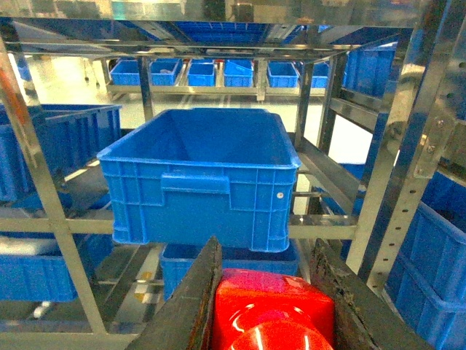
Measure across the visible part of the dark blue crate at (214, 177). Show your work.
Actual size ≈ 30.9 cm
Opposite edges: (102, 170), (294, 182)
Size in the image = √((294 - 102)² + (182 - 170)²) = 192 px
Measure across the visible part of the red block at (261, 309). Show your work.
Actual size ≈ 3.1 cm
Opposite edges: (215, 309), (333, 309)
Size in the image = 333 - 215 = 118 px
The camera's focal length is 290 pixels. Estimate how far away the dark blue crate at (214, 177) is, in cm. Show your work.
Distance from the camera = focal length · actual size / size in the image = 290 · 30.9 / 192 = 46.7 cm
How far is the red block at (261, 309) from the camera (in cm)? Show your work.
Distance from the camera = focal length · actual size / size in the image = 290 · 3.1 / 118 = 7.6 cm
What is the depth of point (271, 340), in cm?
6.3
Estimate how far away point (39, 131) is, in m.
0.543
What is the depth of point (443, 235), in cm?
64.7
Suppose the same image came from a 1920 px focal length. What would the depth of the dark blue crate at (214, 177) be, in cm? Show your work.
Distance from the camera = focal length · actual size / size in the image = 1920 · 30.9 / 192 = 309.0 cm
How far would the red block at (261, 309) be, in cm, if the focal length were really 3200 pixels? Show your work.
Distance from the camera = focal length · actual size / size in the image = 3200 · 3.1 / 118 = 84.1 cm
